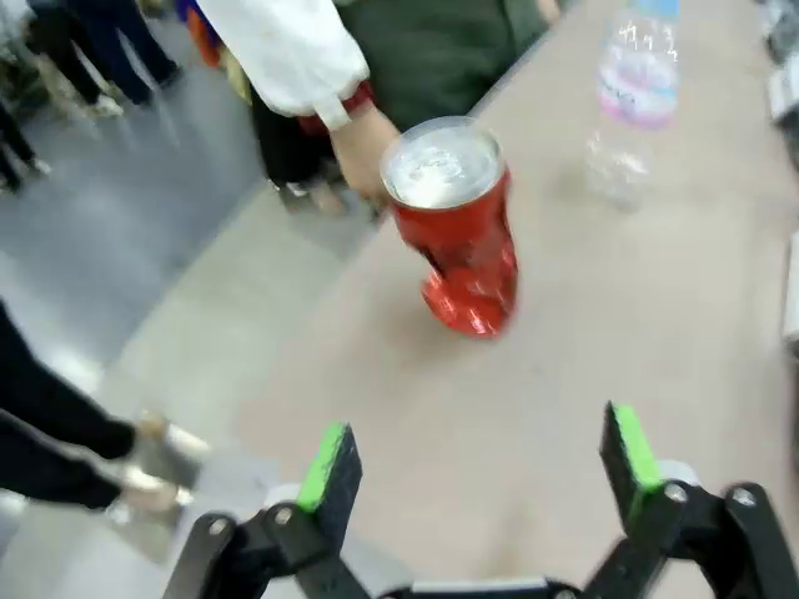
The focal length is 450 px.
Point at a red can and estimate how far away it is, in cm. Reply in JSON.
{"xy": [445, 171], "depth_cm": 17.9}
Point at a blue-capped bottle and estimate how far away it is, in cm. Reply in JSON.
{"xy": [637, 75], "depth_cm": 22.2}
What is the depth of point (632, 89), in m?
0.230
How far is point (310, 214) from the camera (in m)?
1.491
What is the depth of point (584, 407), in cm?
24.0
